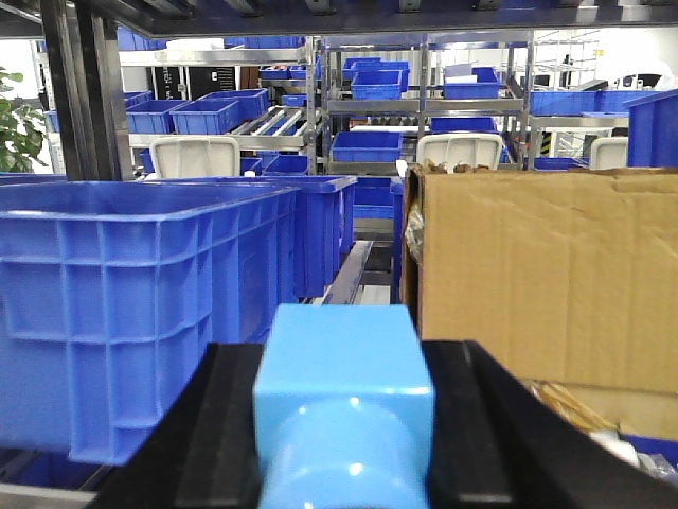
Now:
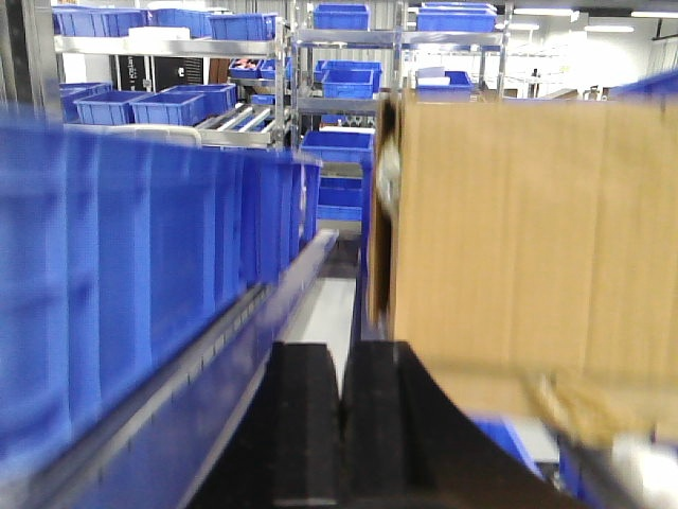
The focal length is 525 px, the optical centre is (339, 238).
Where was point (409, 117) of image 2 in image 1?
[428, 189]
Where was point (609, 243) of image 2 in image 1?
[579, 279]
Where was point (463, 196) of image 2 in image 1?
[470, 245]
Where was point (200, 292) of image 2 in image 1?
[267, 308]
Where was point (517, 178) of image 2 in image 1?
[510, 232]
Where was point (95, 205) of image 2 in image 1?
[209, 260]
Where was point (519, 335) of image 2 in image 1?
[514, 347]
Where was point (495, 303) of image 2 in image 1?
[496, 323]
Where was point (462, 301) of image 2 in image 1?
[471, 322]
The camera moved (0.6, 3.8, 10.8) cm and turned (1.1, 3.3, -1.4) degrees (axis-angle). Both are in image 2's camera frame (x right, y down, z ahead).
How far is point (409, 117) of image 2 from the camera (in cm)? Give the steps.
In image 1: (428, 189)
Lens distortion: small
Corrected for the turn = (428, 189) rotated by (-1.1, -3.3, 1.4) degrees = (398, 201)
Disparity in y = 201 - 117 = 84 px
Pixels from centre = 201 - 238 = -37 px
Depth = (focal length * move down - pixels from centre * move ahead) / disparity = (525 * 3.8 - (-37) * 10.8) / 84 = (1995 - (-399.6)) / 84 = 2394.6 / 84 = 28.5 cm
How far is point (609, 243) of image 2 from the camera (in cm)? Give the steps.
In image 1: (579, 279)
Lens distortion: small
Corrected for the turn = (579, 279) rotated by (-1.1, -3.3, 1.4) degrees = (543, 293)
Disparity in x = 543 - 609 = -66 px
Pixels from centre = 543 - 339 = 204 px
Depth = (focal length * move right - pixels from centre * move ahead) / disparity = (525 * 0.6 - 204 * 10.8) / (-66) = (315 - 2203.2) / (-66) = -1888.2 / (-66) = 28.6 cm
